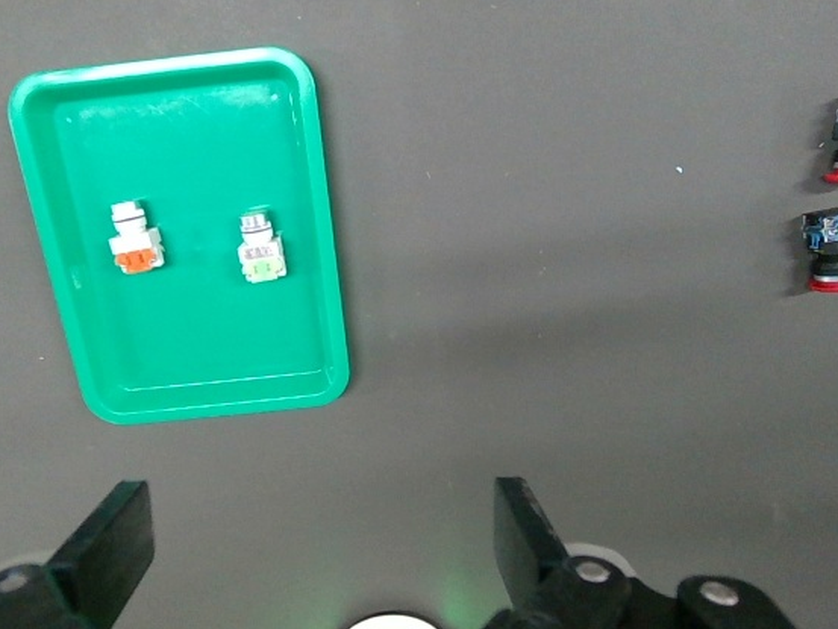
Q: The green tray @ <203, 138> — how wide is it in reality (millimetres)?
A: 261 mm
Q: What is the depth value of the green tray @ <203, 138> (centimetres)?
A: 53.2 cm
